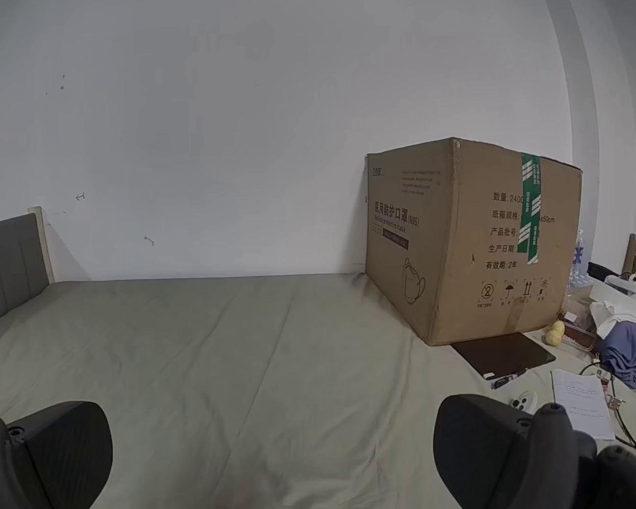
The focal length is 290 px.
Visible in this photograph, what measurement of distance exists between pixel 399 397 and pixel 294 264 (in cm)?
78.3

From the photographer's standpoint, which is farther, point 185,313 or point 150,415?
point 185,313

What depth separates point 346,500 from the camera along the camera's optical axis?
0.960ft

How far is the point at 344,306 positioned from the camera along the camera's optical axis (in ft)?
2.98

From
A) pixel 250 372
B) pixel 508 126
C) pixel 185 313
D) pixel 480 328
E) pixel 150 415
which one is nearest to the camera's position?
pixel 150 415

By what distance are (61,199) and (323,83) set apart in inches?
49.85

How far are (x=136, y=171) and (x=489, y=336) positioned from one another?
138.0 cm

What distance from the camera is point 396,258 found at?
0.93m

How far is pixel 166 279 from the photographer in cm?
110.8

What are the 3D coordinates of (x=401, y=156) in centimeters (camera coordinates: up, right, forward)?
(29.6, 26.2, 84.4)

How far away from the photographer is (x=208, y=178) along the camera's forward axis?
1065mm

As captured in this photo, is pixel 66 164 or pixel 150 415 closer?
pixel 150 415

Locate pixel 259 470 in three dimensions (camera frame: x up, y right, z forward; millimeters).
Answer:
(-306, -70, 331)

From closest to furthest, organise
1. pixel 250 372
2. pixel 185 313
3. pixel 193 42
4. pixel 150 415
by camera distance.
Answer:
pixel 150 415, pixel 250 372, pixel 185 313, pixel 193 42

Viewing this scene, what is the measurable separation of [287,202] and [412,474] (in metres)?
0.99

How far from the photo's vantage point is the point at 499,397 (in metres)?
0.48

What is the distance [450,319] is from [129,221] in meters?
1.22

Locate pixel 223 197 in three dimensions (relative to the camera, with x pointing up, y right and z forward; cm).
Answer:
(23.1, -37.0, 109.3)

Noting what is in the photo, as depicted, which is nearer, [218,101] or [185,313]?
[185,313]

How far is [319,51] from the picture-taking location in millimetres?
988

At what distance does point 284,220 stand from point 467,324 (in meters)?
0.77

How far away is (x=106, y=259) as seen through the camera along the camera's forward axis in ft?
3.50

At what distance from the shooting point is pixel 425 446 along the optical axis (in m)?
0.38
